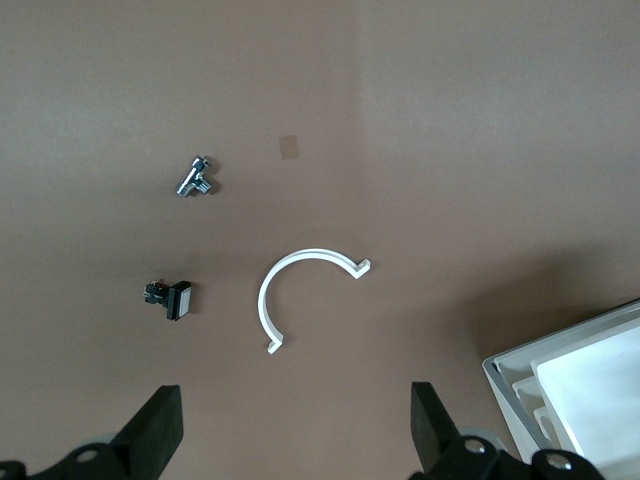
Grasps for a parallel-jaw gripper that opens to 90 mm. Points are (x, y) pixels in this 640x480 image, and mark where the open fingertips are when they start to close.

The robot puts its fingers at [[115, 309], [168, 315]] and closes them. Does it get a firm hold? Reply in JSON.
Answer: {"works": false, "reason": "misses"}

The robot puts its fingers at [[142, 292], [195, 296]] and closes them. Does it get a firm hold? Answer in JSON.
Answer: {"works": true}

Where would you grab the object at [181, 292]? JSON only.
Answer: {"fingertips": [[170, 323], [172, 268]]}

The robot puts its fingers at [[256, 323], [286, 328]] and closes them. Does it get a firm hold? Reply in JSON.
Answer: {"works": false, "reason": "off_balance"}

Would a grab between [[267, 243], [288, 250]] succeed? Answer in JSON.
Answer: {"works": false, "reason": "misses"}

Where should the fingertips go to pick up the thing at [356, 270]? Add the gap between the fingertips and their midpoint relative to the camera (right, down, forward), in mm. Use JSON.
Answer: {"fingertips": [[270, 258], [285, 273]], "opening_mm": 31, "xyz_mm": [-65, 31, 555]}

